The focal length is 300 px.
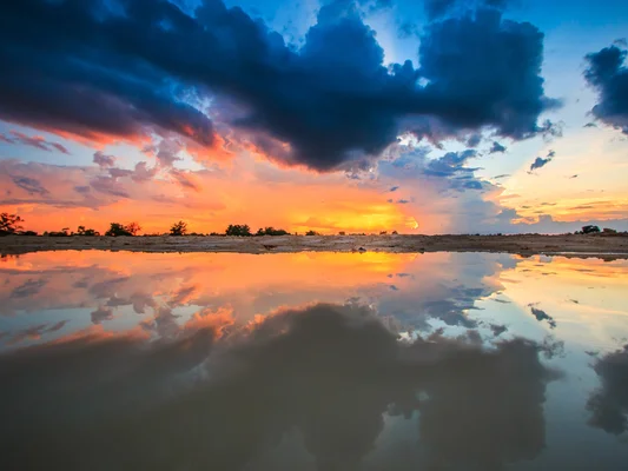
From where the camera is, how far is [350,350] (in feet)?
12.3

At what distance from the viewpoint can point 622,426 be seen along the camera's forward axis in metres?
2.25

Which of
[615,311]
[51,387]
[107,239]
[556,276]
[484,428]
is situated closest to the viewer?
[484,428]

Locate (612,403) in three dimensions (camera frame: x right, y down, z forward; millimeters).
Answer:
(2523, 1427, 2545)

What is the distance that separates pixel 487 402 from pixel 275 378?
74.4 inches

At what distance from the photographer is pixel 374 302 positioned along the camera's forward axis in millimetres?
6174

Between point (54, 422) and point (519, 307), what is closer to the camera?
point (54, 422)

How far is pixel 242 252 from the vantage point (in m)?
21.7

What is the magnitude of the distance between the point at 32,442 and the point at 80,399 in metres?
0.58

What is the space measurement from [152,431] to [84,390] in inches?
44.5

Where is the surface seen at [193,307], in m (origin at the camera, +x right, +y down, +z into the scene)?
(-2.23, 1.36, 5.63)

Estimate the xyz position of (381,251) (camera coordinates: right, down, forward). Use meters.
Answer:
(5.25, 1.30, 23.66)

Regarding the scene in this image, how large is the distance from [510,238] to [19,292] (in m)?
35.4

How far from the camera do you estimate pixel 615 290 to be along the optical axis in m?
7.17

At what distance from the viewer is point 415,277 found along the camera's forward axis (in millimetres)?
9479

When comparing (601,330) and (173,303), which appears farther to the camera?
(173,303)

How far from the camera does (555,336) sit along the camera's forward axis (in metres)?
4.12

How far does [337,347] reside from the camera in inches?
150

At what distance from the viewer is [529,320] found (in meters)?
4.81

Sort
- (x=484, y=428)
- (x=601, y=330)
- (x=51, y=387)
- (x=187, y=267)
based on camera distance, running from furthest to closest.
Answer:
(x=187, y=267) → (x=601, y=330) → (x=51, y=387) → (x=484, y=428)

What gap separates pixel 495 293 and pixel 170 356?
6.68 m

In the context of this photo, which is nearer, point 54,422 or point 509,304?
point 54,422

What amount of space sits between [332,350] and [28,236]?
46010 millimetres
